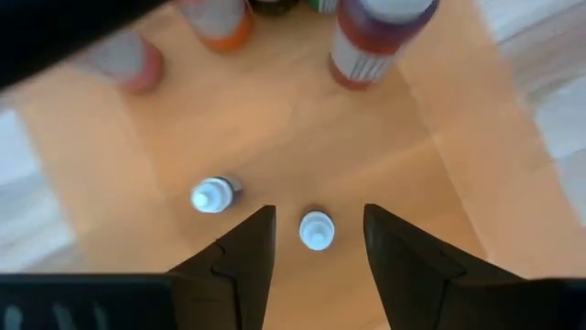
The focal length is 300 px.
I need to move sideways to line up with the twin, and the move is 1.9 inches to the left.
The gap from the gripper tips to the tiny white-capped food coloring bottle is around 1.3 inches.
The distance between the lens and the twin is 5.6 inches.
